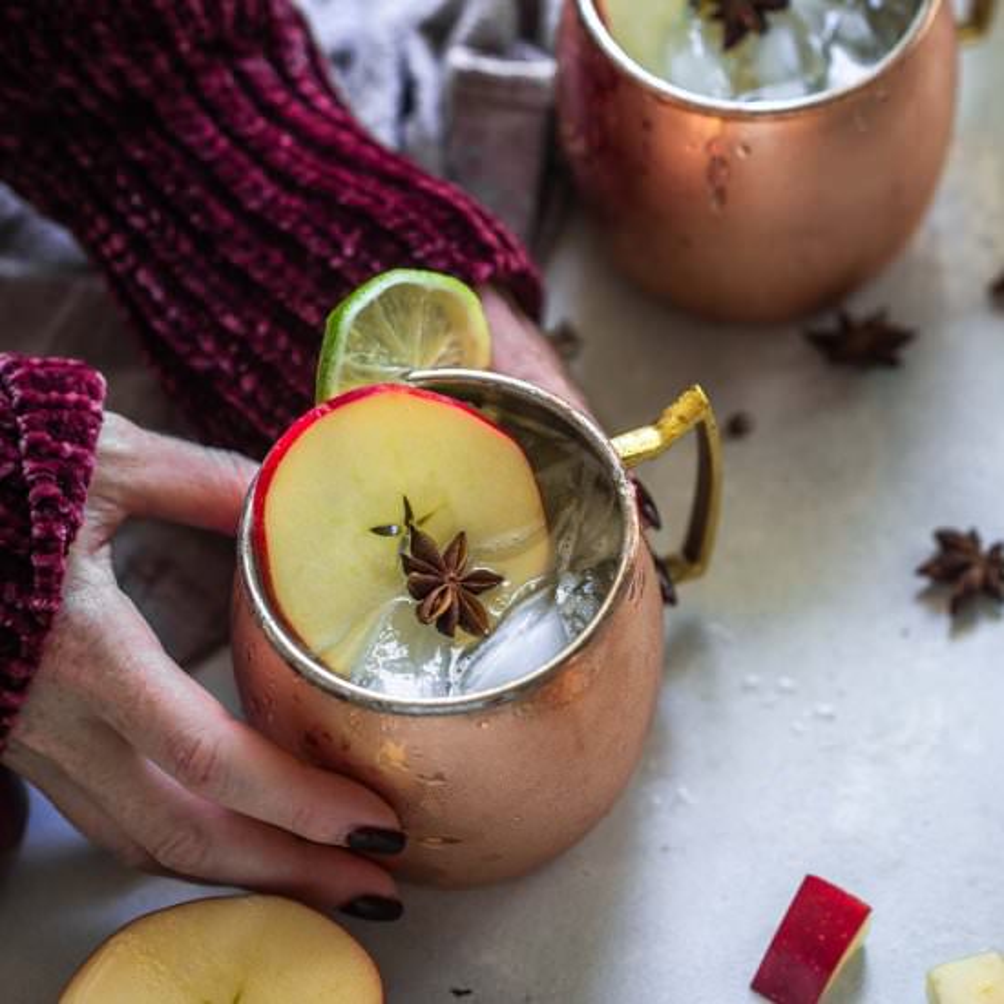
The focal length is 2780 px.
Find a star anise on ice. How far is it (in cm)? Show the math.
Pixel: (448, 585)
Endpoints: (411, 528), (482, 636)
Size in the image = √((482 − 411)² + (636 − 528)²) = 129 px
Real size ≈ 2.9 cm
Depth = focal length × real size / size in the image = 2780 × 2.9 / 129 = 62.5 cm
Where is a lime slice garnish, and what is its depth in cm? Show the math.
Pixel: (402, 331)
Endpoints: (322, 355), (481, 307)
Size in the image = √((481 − 322)² + (355 − 307)²) = 166 px
Real size ≈ 3.9 cm
Depth = focal length × real size / size in the image = 2780 × 3.9 / 166 = 65.3 cm
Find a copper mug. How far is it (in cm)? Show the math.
Pixel: (517, 729)
Endpoints: (382, 794), (718, 437)
Size in the image = √((718 − 382)² + (794 − 437)²) = 490 px
Real size ≈ 10.9 cm
Depth = focal length × real size / size in the image = 2780 × 10.9 / 490 = 61.8 cm
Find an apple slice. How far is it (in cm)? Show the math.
Pixel: (371, 493)
Endpoints: (261, 555), (524, 457)
Size in the image = √((524 − 261)² + (555 − 457)²) = 281 px
Real size ≈ 6.2 cm
Depth = focal length × real size / size in the image = 2780 × 6.2 / 281 = 61.3 cm
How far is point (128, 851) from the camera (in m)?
0.677
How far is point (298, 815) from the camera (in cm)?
62.7
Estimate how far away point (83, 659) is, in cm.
63.6
